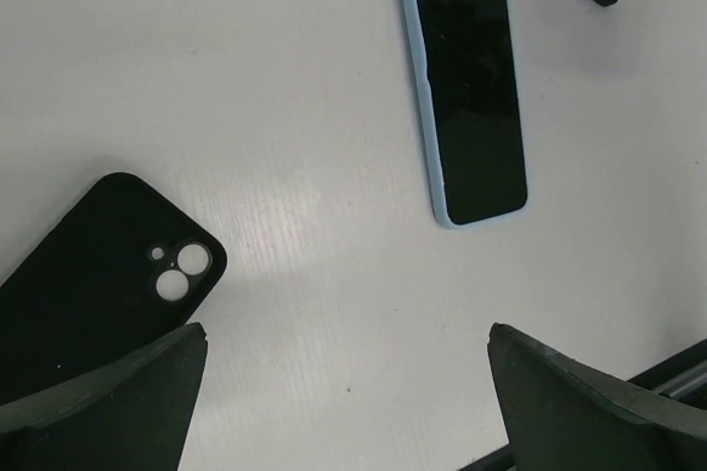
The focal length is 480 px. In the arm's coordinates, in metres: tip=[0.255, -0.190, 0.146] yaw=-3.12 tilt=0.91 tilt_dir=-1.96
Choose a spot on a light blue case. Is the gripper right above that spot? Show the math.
Light blue case: pixel (417, 62)
Where the gripper would land: (239, 293)
Offset right in the image ≈ 0.112 m
Offset up in the image ≈ 0.143 m
Image right, in the arm's axes = (cos(yaw), sin(yaw)) = (cos(-3.12), sin(-3.12)) = (-1.000, -0.022)
Image up, in the arm's axes = (-sin(yaw), cos(yaw)) = (0.022, -1.000)
Move = offset right × image right + offset up × image up = 0.112 × (-1.000, -0.022) + 0.143 × (0.022, -1.000) = (-0.109, -0.145) m
Target = tip + move = (0.255, -0.190) + (-0.109, -0.145) = (0.146, -0.335) m
Distance to move = √((-0.109)² + (-0.145)²) = 0.181 m
Lined up (within 0.02 m)? 0.181 ≥ 0.02, so no
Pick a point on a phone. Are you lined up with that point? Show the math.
Phone: pixel (458, 17)
Where the gripper would land: (239, 293)
Offset right in the image ≈ 0.140 m
Offset up in the image ≈ 0.174 m
Image right, in the arm's axes = (cos(yaw), sin(yaw)) = (cos(-3.12), sin(-3.12)) = (-1.000, -0.022)
Image up, in the arm's axes = (-sin(yaw), cos(yaw)) = (0.022, -1.000)
Move = offset right × image right + offset up × image up = 0.140 × (-1.000, -0.022) + 0.174 × (0.022, -1.000) = (-0.136, -0.177) m
Target = tip + move = (0.255, -0.190) + (-0.136, -0.177) = (0.119, -0.367) m
Distance to move = √((-0.136)² + (-0.177)²) = 0.223 m
Lined up (within 0.02 m)? 0.223 ≥ 0.02, so no
